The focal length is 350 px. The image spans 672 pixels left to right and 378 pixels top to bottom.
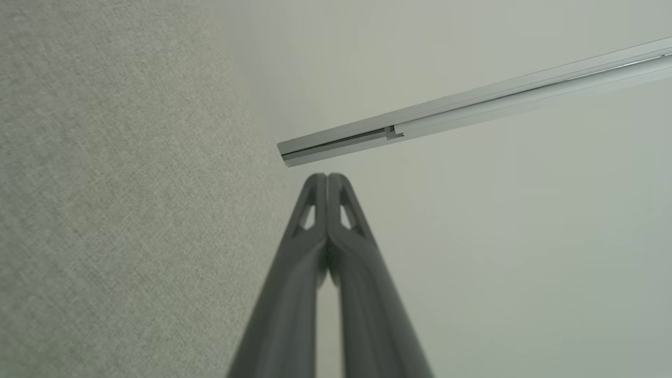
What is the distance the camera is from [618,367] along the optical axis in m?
0.96

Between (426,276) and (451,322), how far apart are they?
0.18 m

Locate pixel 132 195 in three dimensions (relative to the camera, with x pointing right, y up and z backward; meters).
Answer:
(-0.113, -0.003, -0.193)

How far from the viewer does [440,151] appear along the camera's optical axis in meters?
0.73

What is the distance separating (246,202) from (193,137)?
79 millimetres

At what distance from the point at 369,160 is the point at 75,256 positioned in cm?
63.5

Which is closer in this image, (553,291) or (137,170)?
(137,170)

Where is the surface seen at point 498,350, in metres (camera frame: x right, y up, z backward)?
(0.465, -0.462, -1.028)

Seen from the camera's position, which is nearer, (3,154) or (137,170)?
(3,154)

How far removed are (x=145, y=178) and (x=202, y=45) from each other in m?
0.17

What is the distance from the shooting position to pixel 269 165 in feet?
1.27

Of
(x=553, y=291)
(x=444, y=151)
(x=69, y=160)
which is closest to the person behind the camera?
(x=69, y=160)

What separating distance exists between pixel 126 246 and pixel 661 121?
2.949ft

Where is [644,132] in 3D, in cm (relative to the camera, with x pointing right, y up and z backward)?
(61.4, 11.1, -67.1)

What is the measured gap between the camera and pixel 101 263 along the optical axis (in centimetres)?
16.8

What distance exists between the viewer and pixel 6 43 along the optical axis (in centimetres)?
14.3

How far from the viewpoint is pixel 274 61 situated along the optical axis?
653 millimetres

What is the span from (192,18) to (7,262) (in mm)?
256

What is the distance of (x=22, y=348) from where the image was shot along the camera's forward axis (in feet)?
0.43

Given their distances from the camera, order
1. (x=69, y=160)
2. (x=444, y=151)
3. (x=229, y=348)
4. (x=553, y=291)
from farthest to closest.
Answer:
(x=553, y=291), (x=444, y=151), (x=229, y=348), (x=69, y=160)

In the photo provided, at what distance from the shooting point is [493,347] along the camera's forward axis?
102.1cm

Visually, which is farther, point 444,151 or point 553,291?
point 553,291

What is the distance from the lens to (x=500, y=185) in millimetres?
756
